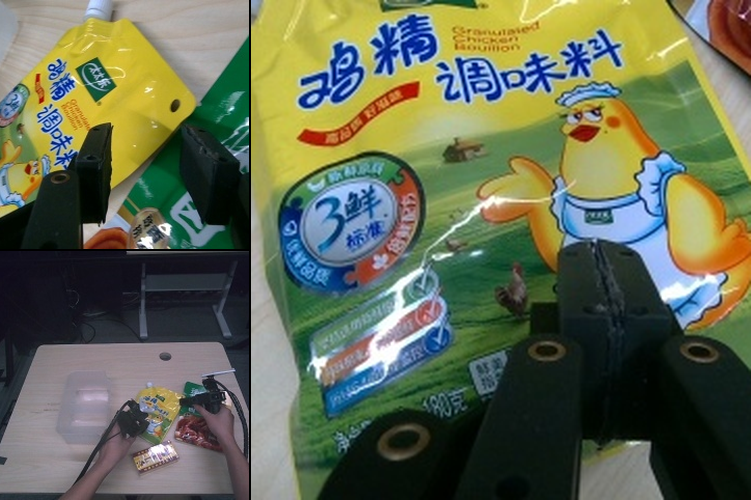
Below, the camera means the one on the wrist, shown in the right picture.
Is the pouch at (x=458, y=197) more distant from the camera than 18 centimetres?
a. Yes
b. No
b
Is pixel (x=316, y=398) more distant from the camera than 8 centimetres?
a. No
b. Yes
b
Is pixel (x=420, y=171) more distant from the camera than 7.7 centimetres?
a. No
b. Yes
b
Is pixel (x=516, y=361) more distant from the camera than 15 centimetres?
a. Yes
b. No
b
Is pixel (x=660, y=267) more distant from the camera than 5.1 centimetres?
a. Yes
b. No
a
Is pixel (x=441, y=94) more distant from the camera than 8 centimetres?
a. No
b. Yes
b
